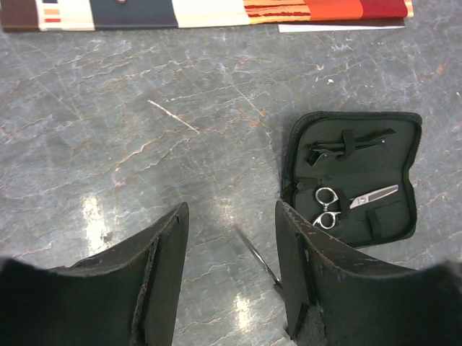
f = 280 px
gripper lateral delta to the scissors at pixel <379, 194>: 8.4 in to the right
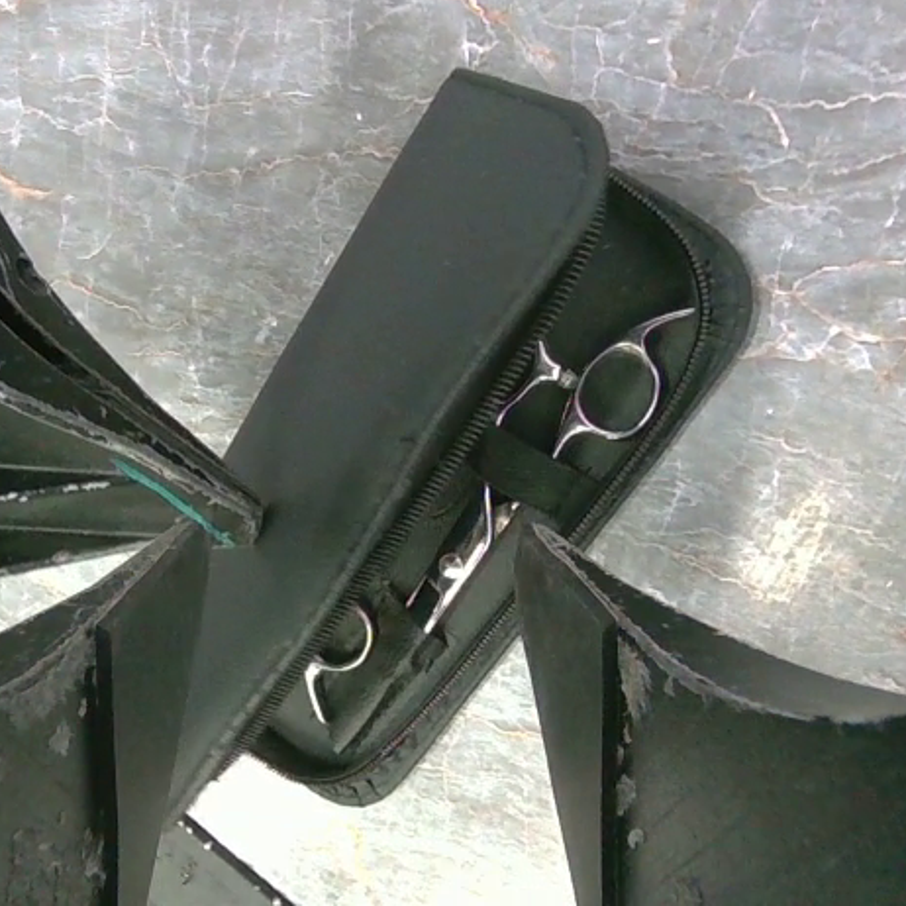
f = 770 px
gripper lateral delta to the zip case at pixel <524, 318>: 1.4 in to the right
